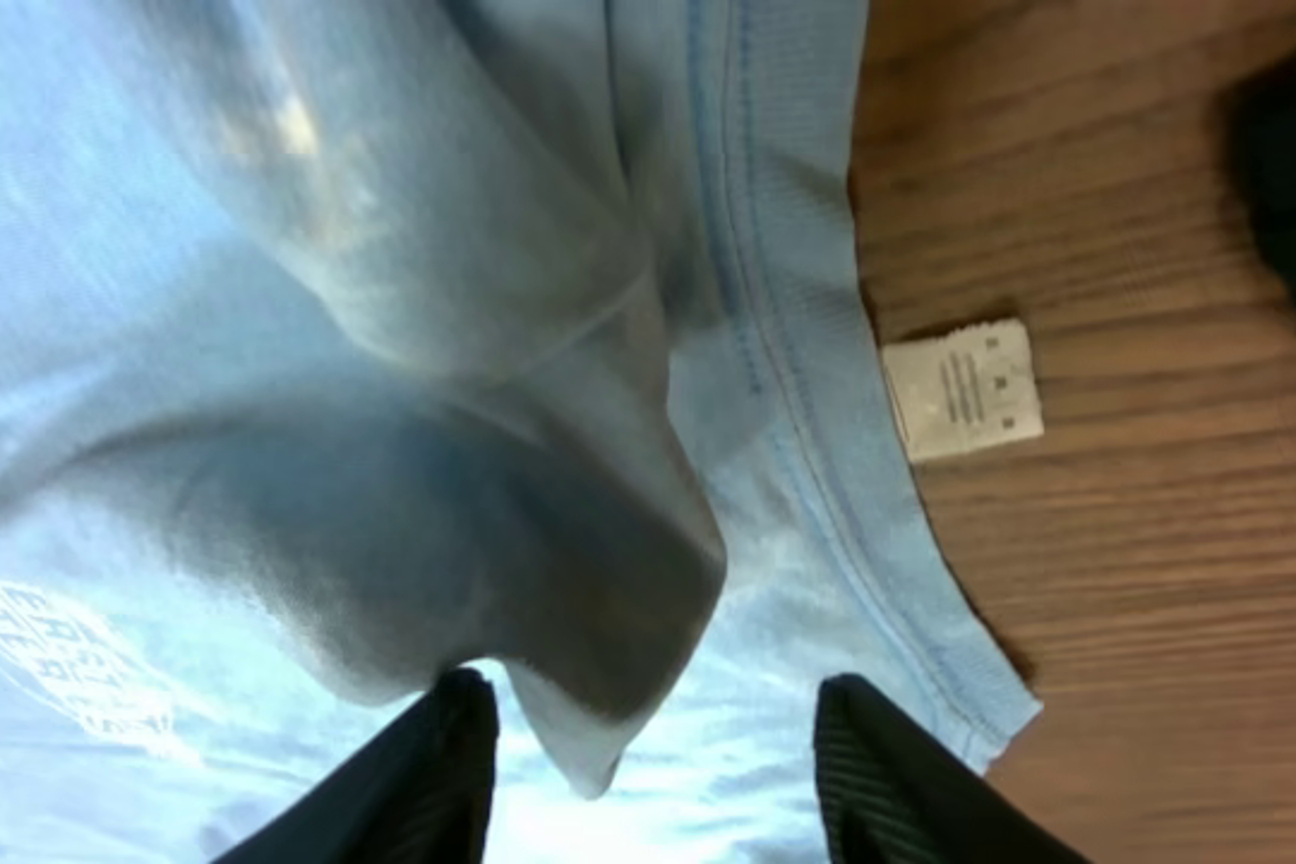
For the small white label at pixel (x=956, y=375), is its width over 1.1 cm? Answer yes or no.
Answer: Yes.
